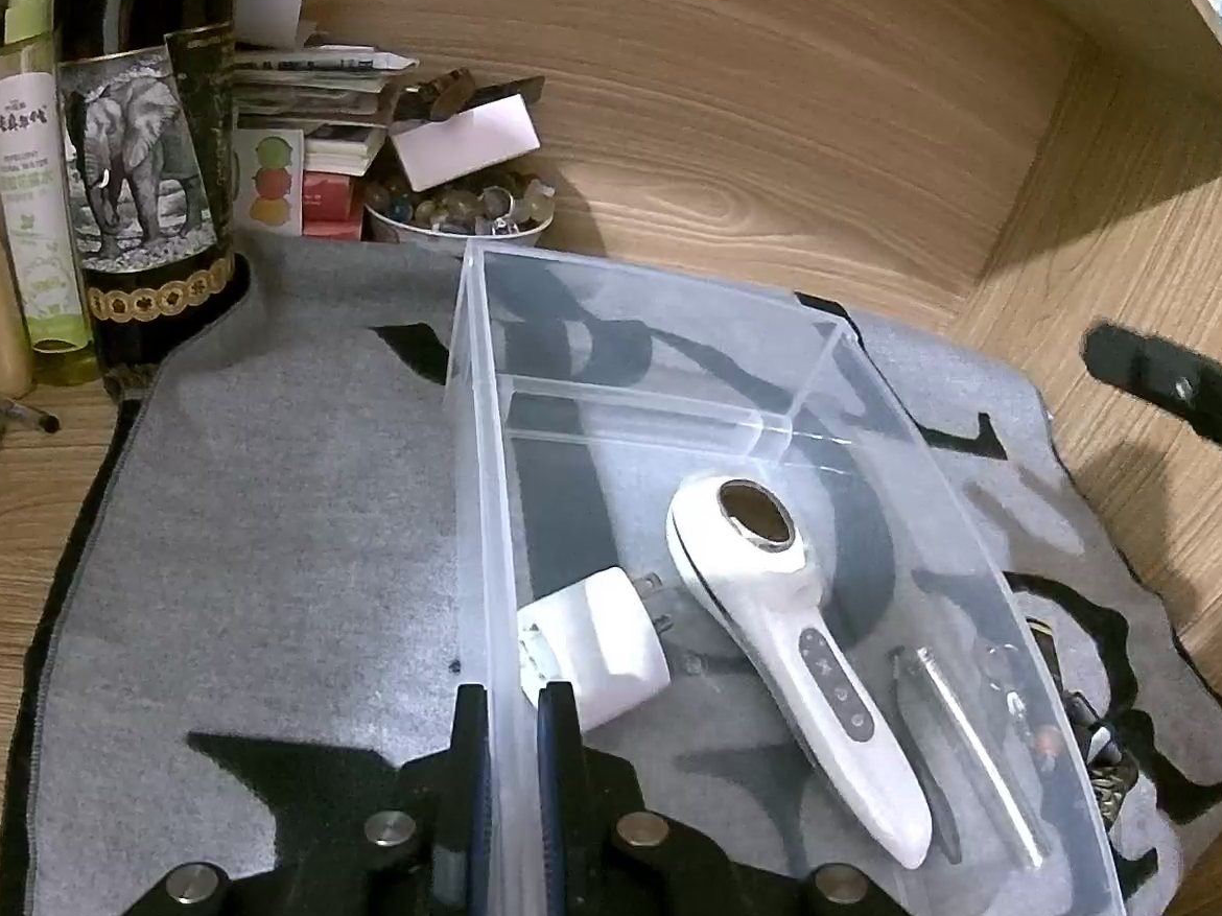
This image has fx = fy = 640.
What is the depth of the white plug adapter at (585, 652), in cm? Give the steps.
Actual span: about 3.7 cm
Endpoints: (557, 590), (615, 718)
Apparent span = sqrt((615 - 557)^2 + (718 - 590)^2) = 141 px
Distance from the camera = focal length * actual span / apparent span = 640 * 3.7 / 141 = 16.8 cm
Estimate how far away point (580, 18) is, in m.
0.293
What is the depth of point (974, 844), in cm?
16.1
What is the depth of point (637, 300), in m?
0.230
